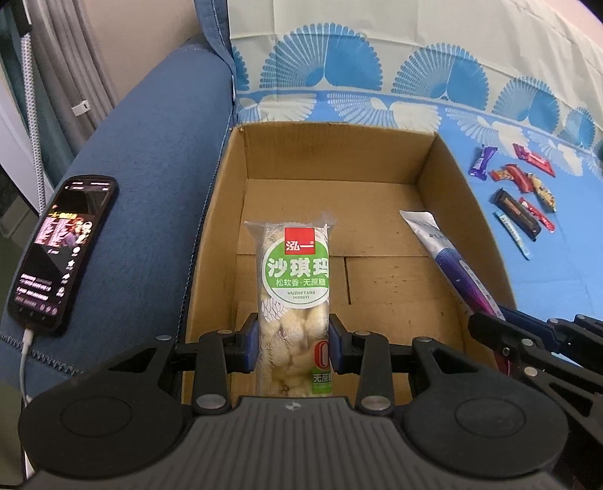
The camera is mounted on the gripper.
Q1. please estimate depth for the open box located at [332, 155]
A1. 37.5 centimetres.

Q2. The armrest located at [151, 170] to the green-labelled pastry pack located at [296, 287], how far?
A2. 23.5 centimetres.

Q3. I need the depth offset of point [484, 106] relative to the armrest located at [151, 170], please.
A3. 26.3 centimetres.

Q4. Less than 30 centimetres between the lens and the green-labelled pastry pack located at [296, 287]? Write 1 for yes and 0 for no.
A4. 1

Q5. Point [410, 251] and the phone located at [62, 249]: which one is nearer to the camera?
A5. The phone located at [62, 249].

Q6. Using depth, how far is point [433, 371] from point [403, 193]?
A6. 37.6 centimetres.

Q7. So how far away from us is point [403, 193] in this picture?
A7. 40.2 centimetres.

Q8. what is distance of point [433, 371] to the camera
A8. 7.0 centimetres.

